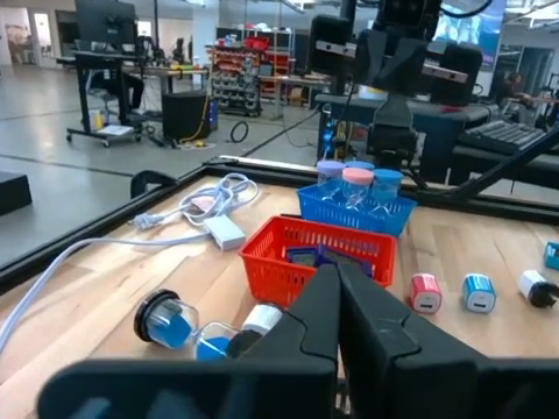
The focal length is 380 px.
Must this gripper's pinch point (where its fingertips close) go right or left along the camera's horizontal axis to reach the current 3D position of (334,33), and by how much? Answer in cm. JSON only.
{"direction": "right", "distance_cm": 4.6}

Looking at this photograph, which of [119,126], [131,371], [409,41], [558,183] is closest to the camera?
[131,371]

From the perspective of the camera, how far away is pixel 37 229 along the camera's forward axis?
2.474 meters

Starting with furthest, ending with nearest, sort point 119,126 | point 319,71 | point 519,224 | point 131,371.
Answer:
1. point 119,126
2. point 519,224
3. point 319,71
4. point 131,371

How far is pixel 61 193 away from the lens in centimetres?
305.5

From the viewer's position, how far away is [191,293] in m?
0.410

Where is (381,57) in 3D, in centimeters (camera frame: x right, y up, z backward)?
(10.7, 15.8, -38.7)

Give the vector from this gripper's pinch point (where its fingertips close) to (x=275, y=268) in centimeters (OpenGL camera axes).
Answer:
(-2.0, -3.7, -26.1)

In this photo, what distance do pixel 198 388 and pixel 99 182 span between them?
3633mm

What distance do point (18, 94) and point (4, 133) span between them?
4.434 ft

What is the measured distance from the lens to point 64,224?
2.564m

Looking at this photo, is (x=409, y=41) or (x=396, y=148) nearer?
(x=409, y=41)

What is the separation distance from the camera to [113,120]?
186.17 inches

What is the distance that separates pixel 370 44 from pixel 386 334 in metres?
0.386

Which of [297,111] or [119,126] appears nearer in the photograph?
[119,126]

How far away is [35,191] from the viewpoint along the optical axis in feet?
10.099

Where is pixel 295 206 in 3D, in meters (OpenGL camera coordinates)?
(0.029, 0.005, -0.667)

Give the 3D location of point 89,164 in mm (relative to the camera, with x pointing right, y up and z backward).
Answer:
(-1814, 428, -3720)

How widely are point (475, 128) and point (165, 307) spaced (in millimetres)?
980

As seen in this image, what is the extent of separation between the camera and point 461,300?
0.418 metres

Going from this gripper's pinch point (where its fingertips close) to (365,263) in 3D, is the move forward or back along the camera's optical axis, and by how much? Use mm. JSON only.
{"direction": "forward", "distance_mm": 311}

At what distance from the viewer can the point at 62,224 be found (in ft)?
8.410

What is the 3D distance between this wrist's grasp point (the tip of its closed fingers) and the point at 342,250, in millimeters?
353

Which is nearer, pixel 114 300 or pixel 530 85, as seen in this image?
pixel 114 300

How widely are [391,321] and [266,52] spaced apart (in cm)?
544.3

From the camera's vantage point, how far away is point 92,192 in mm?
3113

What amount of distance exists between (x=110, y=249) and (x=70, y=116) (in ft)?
18.503
